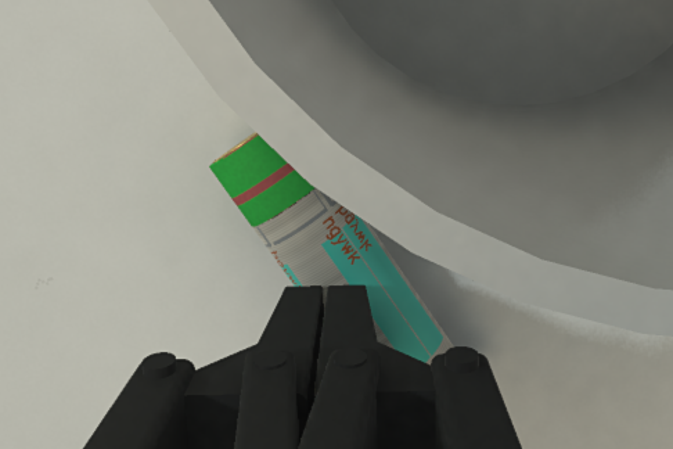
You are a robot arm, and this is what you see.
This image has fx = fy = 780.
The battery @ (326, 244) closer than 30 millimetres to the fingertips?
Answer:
Yes
